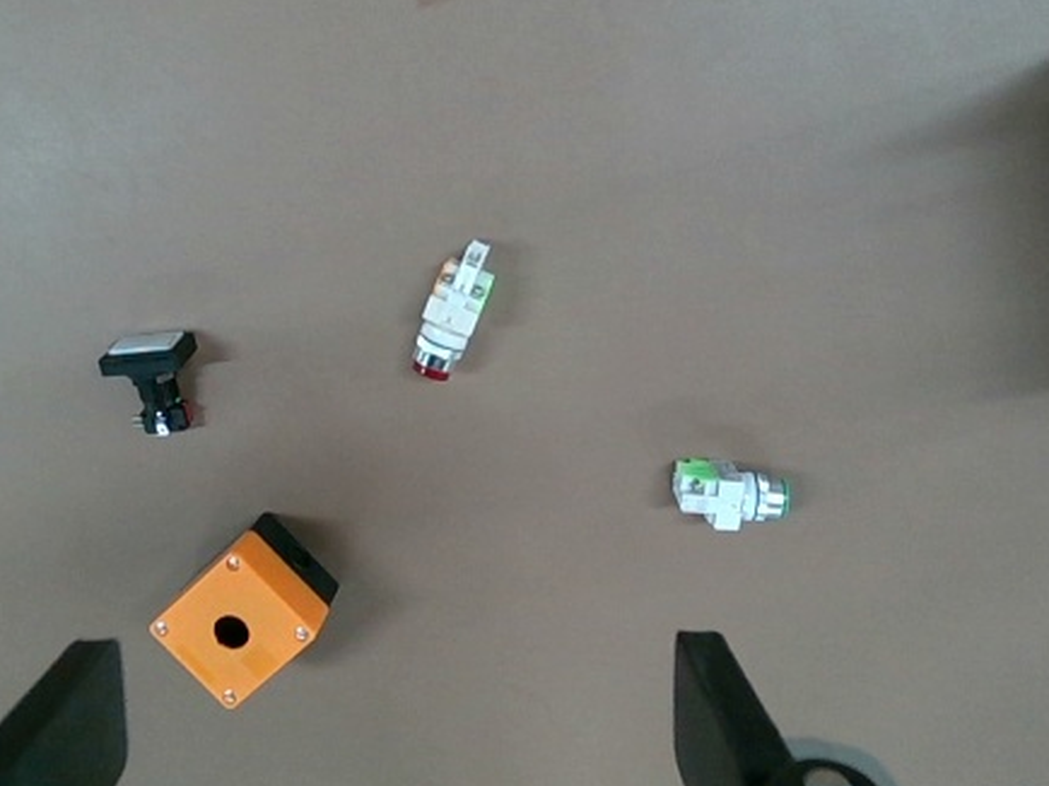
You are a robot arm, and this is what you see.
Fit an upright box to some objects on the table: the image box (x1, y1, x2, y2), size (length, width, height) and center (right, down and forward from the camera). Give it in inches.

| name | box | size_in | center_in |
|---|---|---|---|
| white pneumatic fitting | [412, 239, 494, 381] | [3.2, 1.2, 1.4] | [-1.6, -1.9, 21.5] |
| white pneumatic fitting | [673, 458, 791, 530] | [2.6, 1.2, 1.4] | [4.8, 2.2, 22.4] |
| orange box | [150, 514, 338, 709] | [3.4, 2.8, 2.5] | [-6.6, 5.1, 23.1] |

